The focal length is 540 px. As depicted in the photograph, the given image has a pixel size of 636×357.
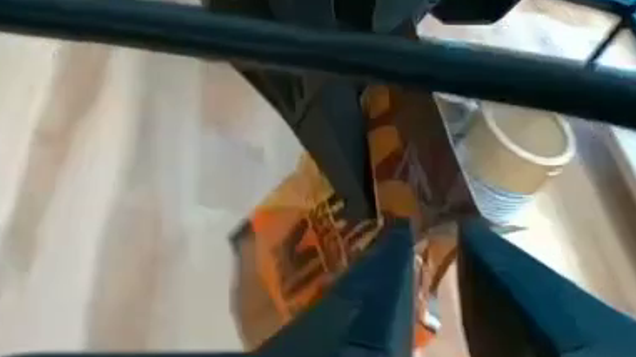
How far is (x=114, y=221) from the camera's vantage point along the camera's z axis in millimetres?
312

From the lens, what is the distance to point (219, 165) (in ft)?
1.160

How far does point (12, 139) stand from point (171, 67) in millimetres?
111

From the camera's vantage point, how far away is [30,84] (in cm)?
35.2

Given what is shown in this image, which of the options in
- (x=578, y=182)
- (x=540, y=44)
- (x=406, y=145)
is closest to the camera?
(x=406, y=145)

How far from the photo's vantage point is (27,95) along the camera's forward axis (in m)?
0.346

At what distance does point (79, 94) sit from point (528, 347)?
13.74 inches

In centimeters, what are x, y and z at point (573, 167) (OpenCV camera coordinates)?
(22.5, -0.9, 45.2)

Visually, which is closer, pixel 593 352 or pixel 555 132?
pixel 593 352

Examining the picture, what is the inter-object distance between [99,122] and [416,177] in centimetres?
27.0

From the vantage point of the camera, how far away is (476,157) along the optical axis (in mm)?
287

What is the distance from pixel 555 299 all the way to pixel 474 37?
1.670 feet

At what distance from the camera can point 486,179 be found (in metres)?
0.289

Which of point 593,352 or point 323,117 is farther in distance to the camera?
point 323,117

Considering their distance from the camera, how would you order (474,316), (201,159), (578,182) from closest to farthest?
(474,316) < (201,159) < (578,182)

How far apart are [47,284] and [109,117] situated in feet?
0.373

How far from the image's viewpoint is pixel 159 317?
0.941ft

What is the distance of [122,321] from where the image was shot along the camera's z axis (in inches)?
11.07

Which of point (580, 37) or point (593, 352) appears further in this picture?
point (580, 37)

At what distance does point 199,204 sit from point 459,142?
0.517 feet

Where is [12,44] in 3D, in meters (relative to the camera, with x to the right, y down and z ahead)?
(-0.194, -0.087, 0.367)

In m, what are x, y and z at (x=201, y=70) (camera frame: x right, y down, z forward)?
(-0.083, -0.078, 0.399)

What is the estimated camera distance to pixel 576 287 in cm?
7.1
